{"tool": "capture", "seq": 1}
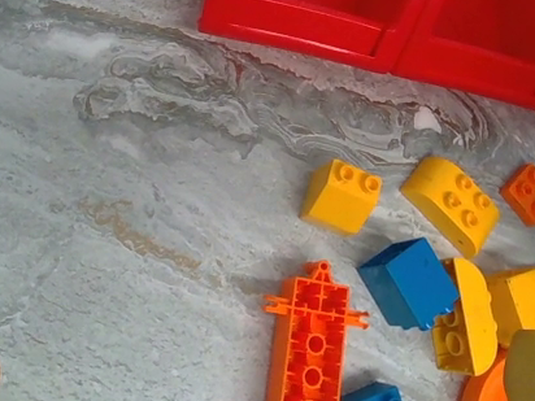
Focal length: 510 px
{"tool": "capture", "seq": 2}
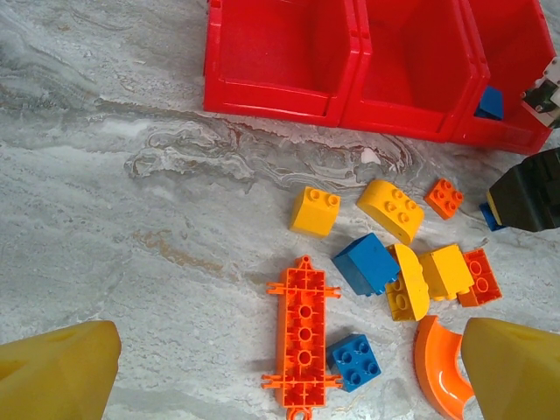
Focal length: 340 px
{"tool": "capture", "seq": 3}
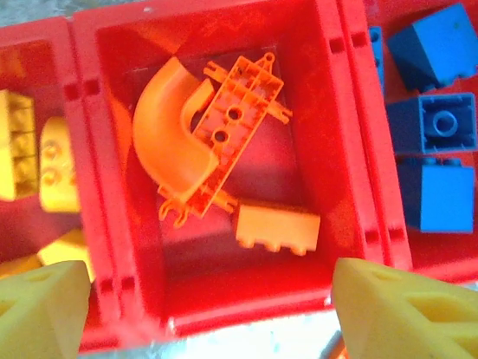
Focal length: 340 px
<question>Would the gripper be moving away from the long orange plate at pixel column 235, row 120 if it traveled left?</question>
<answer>yes</answer>
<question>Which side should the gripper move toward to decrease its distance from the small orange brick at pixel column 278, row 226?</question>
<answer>right</answer>
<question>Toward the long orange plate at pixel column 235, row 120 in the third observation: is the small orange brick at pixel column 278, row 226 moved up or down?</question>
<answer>up</answer>
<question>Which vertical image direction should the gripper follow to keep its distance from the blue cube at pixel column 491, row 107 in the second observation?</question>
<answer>down</answer>
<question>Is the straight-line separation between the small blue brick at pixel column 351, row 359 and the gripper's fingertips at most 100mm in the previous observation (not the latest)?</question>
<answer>no</answer>
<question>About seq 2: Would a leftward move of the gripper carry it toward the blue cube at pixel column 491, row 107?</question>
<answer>no</answer>
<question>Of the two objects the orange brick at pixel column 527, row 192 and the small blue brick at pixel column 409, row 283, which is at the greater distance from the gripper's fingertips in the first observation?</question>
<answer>the orange brick</answer>
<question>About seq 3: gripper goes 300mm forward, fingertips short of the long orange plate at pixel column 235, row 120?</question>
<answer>no</answer>
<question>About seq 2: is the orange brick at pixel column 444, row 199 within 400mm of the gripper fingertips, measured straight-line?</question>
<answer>yes</answer>
